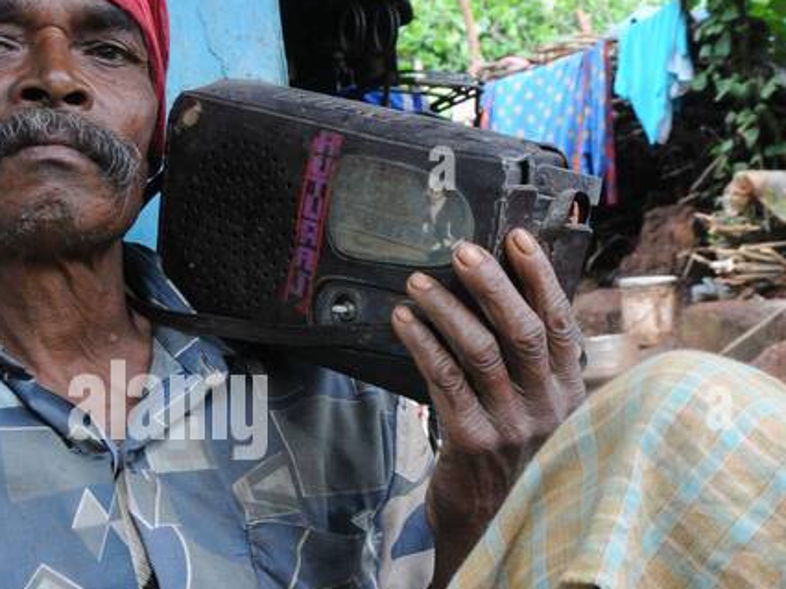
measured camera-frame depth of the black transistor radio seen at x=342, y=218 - 1.4 metres
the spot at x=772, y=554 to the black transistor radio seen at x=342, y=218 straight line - 0.4 metres
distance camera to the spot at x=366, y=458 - 1.6 metres
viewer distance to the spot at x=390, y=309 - 1.4 metres
